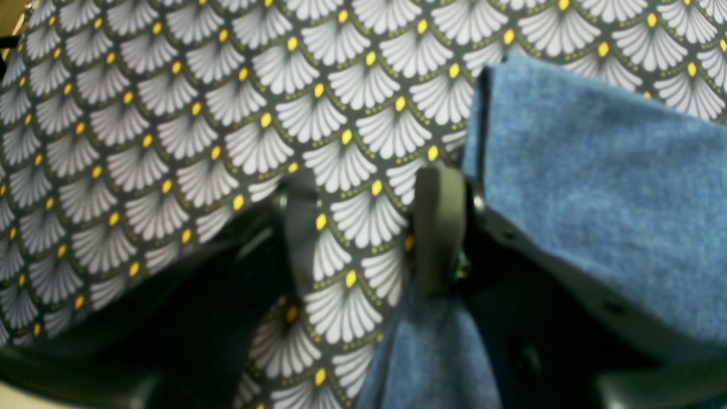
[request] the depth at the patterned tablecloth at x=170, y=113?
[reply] Looks like 0.151 m.
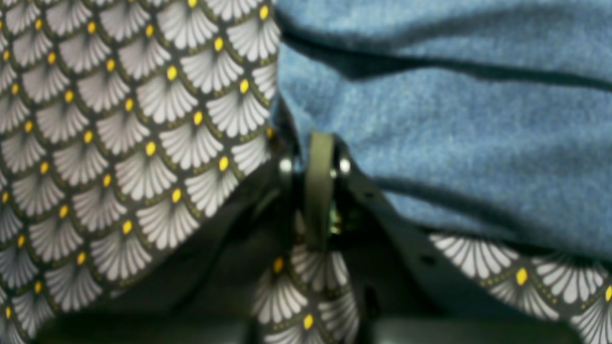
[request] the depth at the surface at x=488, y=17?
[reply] Looks like 0.114 m.
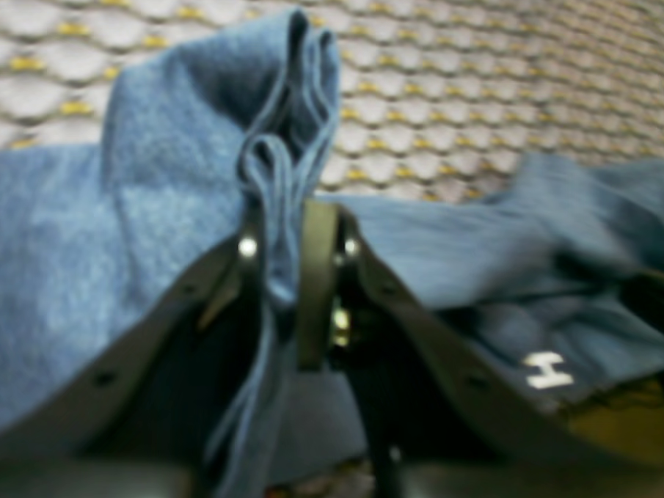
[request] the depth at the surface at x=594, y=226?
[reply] Looks like 0.268 m.
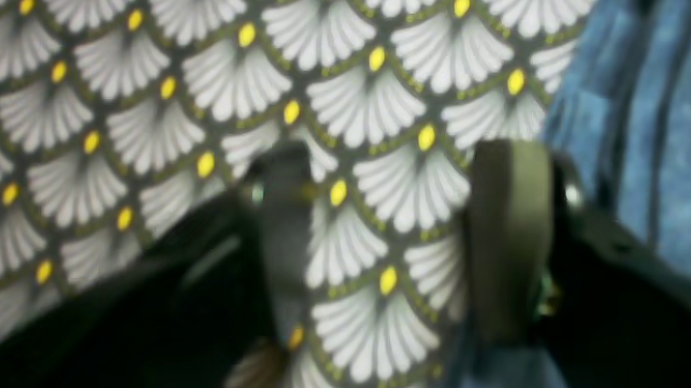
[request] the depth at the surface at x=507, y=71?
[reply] Looks like 0.129 m.
